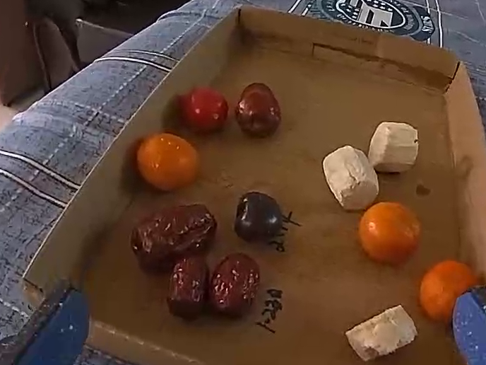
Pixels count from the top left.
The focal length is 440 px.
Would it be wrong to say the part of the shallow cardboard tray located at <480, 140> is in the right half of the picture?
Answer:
No.
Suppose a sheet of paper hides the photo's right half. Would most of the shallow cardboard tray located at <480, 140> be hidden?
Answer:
Yes.
